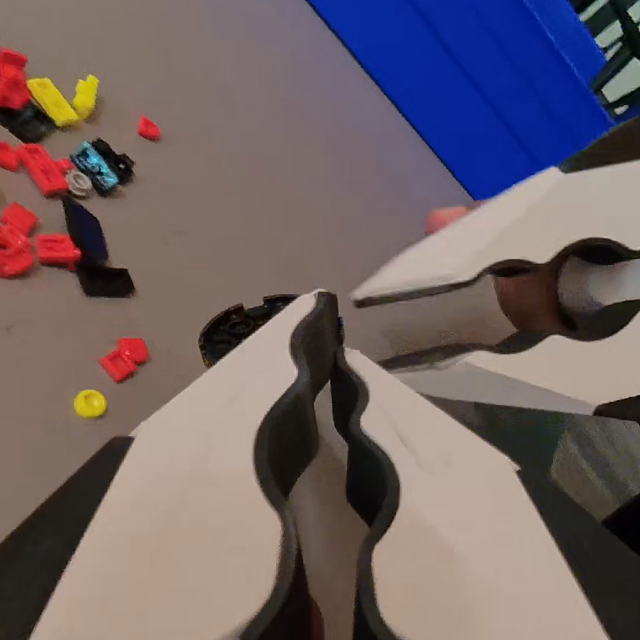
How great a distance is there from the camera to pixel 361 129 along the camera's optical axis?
1.344 feet

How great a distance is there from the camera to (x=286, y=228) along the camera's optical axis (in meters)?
0.299

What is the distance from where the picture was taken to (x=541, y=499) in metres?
0.085

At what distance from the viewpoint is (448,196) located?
459mm

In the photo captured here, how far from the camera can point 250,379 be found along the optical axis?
0.354ft

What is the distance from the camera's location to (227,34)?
0.354 m

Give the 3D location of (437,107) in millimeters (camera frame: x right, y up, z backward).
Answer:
(81, 139, -461)

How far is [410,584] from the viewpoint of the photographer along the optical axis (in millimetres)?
73

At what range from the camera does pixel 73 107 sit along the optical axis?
240 millimetres

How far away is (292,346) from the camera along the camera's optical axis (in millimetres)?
115
